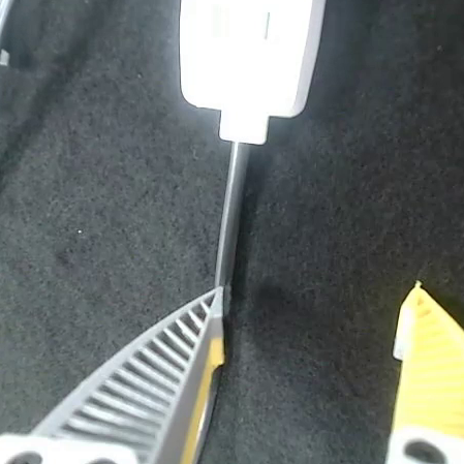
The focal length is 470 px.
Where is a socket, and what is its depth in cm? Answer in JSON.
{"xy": [253, 40], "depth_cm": 10.5}
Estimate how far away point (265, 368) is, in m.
0.13
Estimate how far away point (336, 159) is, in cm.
12.0
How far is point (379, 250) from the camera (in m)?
0.12
